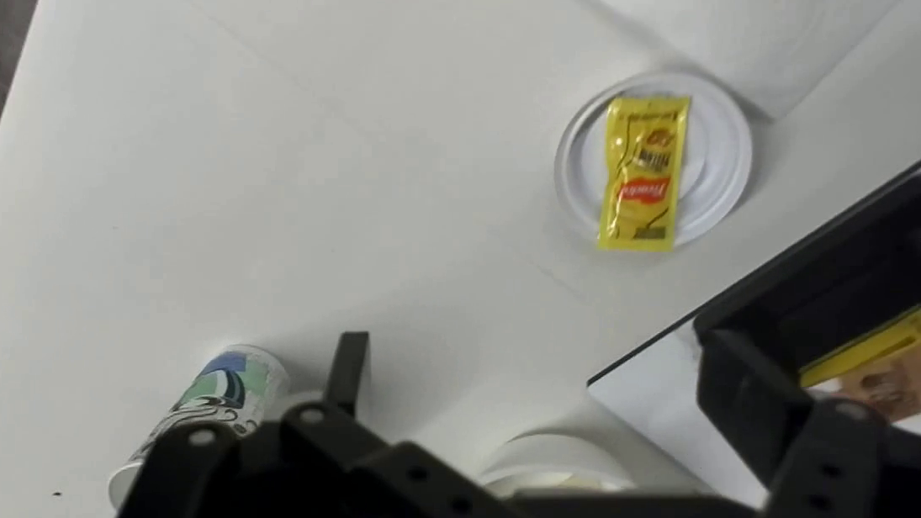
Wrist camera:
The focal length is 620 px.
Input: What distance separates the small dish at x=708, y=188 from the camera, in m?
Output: Approximately 0.317 m.
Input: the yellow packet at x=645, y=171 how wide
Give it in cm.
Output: Approximately 3.5 cm.
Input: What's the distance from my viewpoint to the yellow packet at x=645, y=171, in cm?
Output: Approximately 31.3 cm.
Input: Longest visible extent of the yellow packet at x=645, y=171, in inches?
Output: Approximately 3.1 in.
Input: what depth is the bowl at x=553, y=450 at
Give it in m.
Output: Approximately 0.405 m.
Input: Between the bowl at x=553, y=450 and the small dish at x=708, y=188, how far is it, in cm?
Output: Approximately 19.2 cm.
